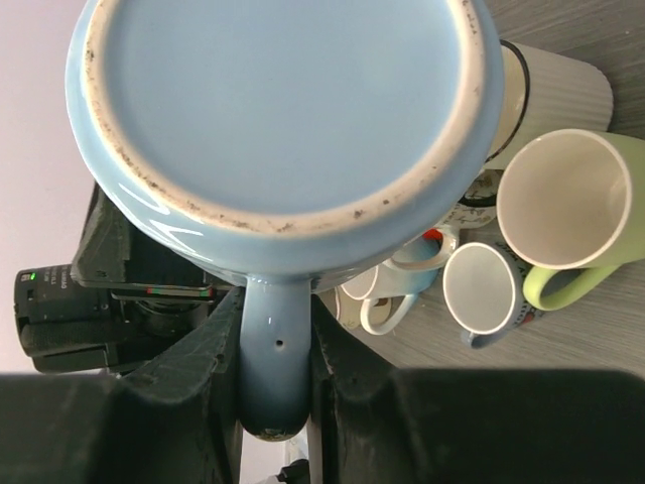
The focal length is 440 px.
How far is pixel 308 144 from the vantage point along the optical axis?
9.1 centimetres

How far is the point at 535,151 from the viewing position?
0.927 ft

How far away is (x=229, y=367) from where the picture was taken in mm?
87

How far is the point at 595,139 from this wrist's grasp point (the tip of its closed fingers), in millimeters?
213

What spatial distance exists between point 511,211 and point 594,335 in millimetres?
133

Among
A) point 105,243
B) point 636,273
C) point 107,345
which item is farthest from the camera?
point 636,273

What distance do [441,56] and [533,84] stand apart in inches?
8.96

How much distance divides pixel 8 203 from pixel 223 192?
0.671 m

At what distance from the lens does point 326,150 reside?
90 mm

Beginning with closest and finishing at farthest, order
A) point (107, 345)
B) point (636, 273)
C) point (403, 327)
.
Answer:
point (107, 345) → point (636, 273) → point (403, 327)

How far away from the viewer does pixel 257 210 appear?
0.278 ft

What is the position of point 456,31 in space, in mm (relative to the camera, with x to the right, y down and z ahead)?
(29, -46, 98)

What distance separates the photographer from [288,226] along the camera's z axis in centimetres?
8.4

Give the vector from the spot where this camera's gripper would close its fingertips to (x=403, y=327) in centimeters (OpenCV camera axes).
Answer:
(11.6, 8.6, 40.2)

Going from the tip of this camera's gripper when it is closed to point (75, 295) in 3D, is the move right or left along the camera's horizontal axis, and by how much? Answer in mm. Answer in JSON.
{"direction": "left", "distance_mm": 132}

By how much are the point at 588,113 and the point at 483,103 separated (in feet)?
0.903

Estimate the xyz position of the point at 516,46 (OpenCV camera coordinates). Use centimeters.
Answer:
(12.6, -12.7, 29.7)

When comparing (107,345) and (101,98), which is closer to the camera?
(101,98)

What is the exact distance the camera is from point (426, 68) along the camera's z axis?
96 mm

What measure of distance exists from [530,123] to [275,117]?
253 millimetres

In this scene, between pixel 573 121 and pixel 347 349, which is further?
pixel 573 121

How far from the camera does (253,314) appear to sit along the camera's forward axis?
96mm

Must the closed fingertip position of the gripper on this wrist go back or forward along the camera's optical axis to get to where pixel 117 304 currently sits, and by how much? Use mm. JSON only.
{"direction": "forward", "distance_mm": 109}

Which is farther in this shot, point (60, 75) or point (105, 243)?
point (60, 75)

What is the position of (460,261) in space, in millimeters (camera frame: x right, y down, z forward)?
(108, 16, 357)

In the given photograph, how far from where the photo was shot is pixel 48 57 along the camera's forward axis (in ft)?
1.951

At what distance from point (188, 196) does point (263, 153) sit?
1.8cm
